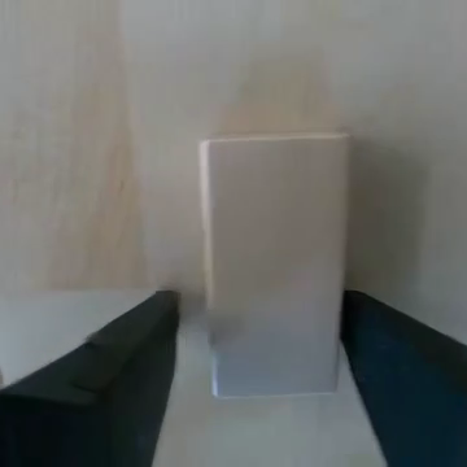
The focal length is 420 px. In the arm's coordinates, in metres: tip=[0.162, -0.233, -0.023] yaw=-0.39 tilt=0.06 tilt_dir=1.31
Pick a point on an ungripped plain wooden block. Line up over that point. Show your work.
Ungripped plain wooden block: pixel (275, 260)
Going straight down, the gripper lands at: (270, 311)
Error right in the picture ≈ -0.001 m
Error up in the picture ≈ 0.020 m
Picture right, in the arm's axes = (cos(yaw), sin(yaw)) = (cos(-0.39), sin(-0.39)) = (0.925, -0.380)
Picture up, in the arm's axes = (-sin(yaw), cos(yaw)) = (0.380, 0.925)
Move = error right × picture right + error up × picture up = -0.001 × (0.925, -0.380) + 0.020 × (0.380, 0.925) = (0.007, 0.019) m
Goal = tip + move = (0.162, -0.233) + (0.007, 0.019) = (0.169, -0.214) m
Length of the move = √(0.007² + 0.019²) = 0.02025 m
Lined up to begin with (within 0.02 m)? 0.02025 ≥ 0.02, so no
